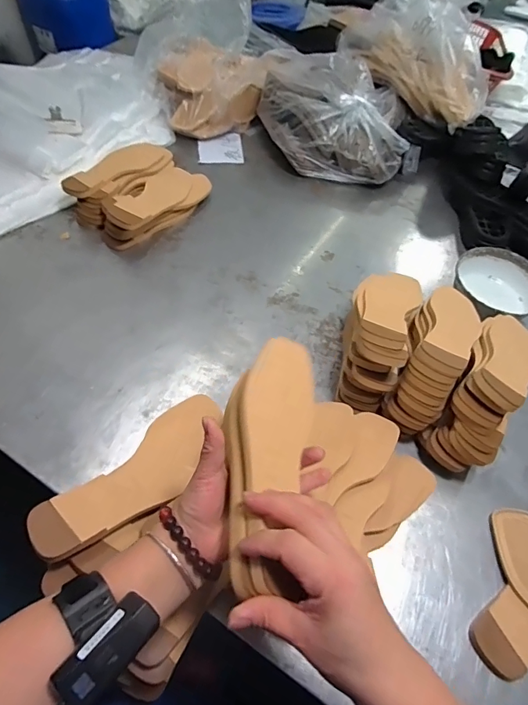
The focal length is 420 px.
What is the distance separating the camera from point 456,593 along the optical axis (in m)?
0.517

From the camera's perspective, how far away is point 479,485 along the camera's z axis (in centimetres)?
58.3

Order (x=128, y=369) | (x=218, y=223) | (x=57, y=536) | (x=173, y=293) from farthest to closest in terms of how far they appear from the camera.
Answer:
(x=218, y=223)
(x=173, y=293)
(x=128, y=369)
(x=57, y=536)

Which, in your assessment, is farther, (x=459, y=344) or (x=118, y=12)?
(x=118, y=12)

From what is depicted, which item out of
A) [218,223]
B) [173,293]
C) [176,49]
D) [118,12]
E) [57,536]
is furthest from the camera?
[118,12]

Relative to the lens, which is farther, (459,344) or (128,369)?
(128,369)

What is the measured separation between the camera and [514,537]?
53.6cm

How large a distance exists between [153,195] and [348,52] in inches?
25.06

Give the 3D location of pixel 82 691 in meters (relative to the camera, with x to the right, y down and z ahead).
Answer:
(-0.116, 0.215, 0.266)

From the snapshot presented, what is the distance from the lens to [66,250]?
76.1cm

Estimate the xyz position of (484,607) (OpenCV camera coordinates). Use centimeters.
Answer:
(26.0, 30.1, 50.6)

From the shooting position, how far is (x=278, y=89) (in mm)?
884

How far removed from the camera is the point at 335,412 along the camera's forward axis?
57.1 centimetres

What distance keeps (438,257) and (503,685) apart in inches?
25.22

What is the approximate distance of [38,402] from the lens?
0.611 m

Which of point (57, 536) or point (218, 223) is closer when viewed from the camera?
point (57, 536)

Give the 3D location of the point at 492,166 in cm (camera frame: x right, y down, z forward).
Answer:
(46.0, -37.5, 85.2)

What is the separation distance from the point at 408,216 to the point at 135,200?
541 millimetres

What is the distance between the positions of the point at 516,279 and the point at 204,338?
1.827 feet

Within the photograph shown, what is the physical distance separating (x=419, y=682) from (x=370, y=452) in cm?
29.7

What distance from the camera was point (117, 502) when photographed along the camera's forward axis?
1.511 feet

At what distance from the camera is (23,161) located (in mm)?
827

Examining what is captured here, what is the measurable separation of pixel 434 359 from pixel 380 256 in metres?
0.315
